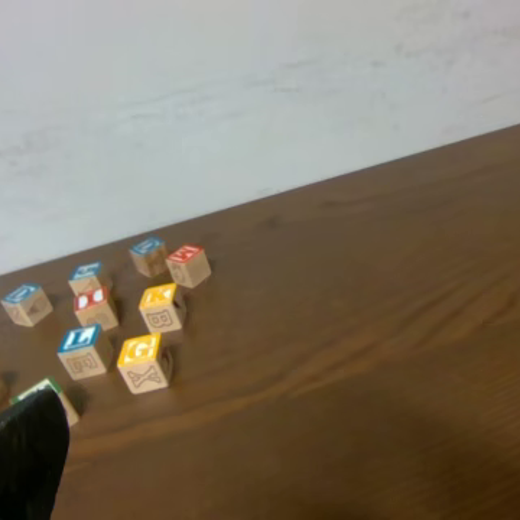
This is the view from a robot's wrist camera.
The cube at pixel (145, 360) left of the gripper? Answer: yep
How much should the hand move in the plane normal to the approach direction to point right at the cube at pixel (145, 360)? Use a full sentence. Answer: The sideways and vertical offset from the gripper's axis to the cube at pixel (145, 360) is 4.3in left and 5.5in down.
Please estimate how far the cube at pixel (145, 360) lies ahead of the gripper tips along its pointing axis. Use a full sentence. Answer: The along-axis distance from the fingertips to the cube at pixel (145, 360) works out to 8.2in.
